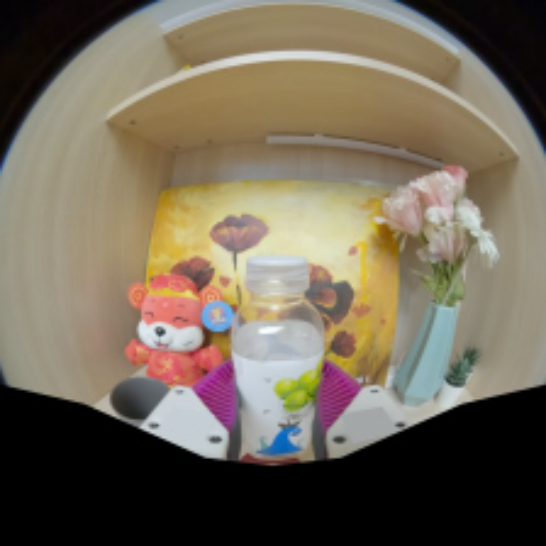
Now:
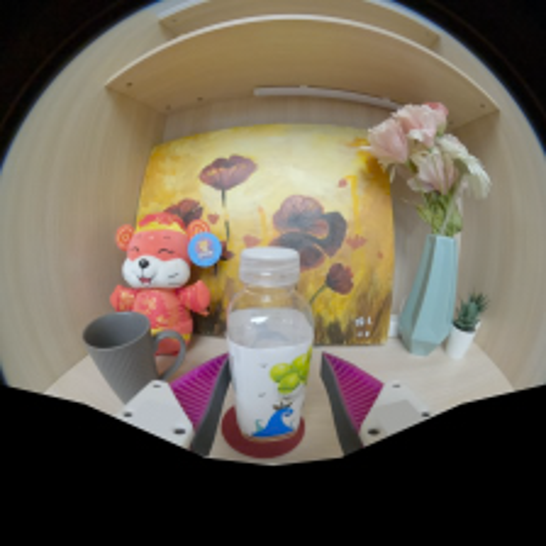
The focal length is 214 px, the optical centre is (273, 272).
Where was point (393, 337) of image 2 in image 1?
[389, 389]
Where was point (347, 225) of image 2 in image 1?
[354, 294]
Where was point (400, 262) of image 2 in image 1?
[402, 318]
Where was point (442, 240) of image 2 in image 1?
[443, 310]
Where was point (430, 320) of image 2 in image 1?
[422, 380]
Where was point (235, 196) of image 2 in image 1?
[246, 260]
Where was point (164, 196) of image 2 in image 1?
[175, 249]
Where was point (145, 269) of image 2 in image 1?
[161, 336]
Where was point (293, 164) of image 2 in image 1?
[305, 229]
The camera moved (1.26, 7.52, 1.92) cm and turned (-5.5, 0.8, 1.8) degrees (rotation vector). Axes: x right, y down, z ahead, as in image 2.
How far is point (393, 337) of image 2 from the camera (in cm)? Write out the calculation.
Same point in image 1: (389, 389)
Lens distortion: too large to triangulate
Depth ≈ 35.4 cm
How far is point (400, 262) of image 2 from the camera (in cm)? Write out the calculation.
Same point in image 1: (402, 318)
Lens distortion: too large to triangulate
Depth ≈ 39.3 cm
